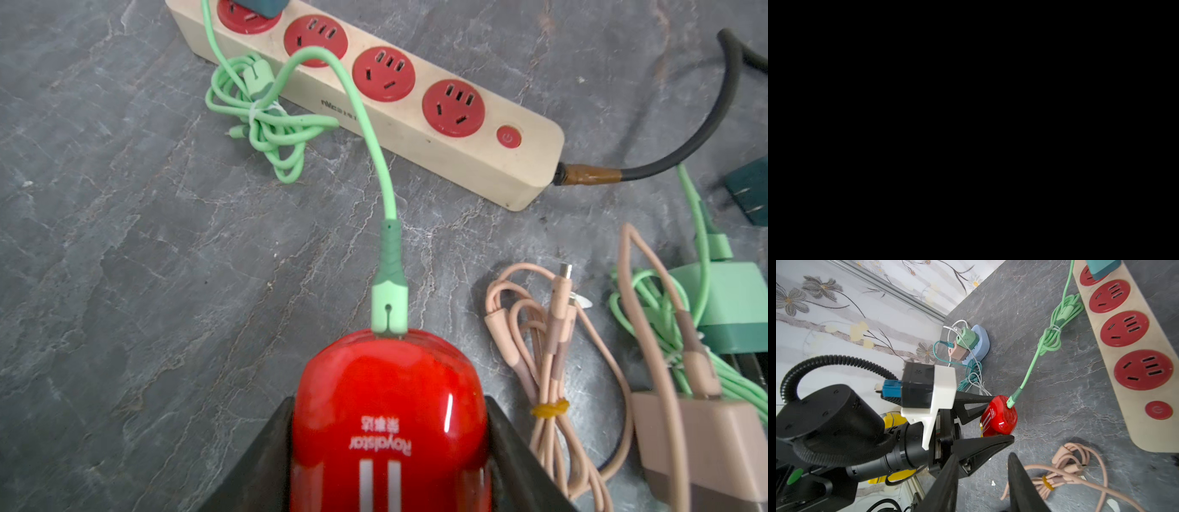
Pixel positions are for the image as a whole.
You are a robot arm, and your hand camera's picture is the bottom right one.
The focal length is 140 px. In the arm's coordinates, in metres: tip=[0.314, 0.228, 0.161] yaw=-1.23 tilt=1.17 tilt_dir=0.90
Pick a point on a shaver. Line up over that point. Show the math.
Shaver: at (998, 419)
Where the gripper would land: (1068, 459)
Offset right in the image ≈ -0.038 m
Offset up in the image ≈ 0.040 m
Image right, in the arm's axes = (cos(yaw), sin(yaw)) = (cos(-1.23), sin(-1.23)) = (0.334, -0.942)
Image up, in the arm's axes = (-sin(yaw), cos(yaw)) = (0.942, 0.334)
Move = offset right × image right + offset up × image up = -0.038 × (0.334, -0.942) + 0.040 × (0.942, 0.334) = (0.025, 0.049) m
Target = tip + move = (0.314, 0.228) + (0.025, 0.049) = (0.339, 0.277) m
Distance to move = √(0.025² + 0.049²) = 0.055 m
Lined up already (within 0.02 m)? 0.055 ≥ 0.02, so no
